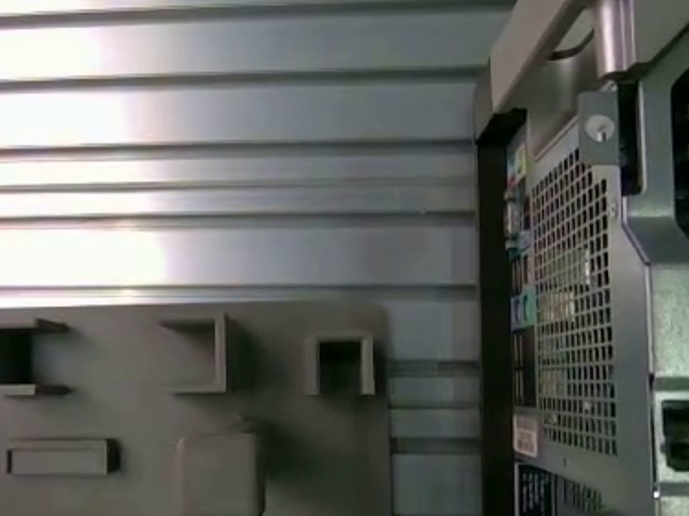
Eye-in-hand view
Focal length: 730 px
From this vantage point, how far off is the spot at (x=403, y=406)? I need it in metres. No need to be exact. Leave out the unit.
0.38
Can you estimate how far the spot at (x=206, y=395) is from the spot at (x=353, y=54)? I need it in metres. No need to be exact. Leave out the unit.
0.20
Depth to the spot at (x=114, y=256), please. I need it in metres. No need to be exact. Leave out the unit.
0.38
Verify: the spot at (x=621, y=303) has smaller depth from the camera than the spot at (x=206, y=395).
Yep
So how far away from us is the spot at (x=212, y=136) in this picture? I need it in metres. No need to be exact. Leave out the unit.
0.40
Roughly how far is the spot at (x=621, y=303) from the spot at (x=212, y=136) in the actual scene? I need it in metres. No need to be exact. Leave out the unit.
0.24
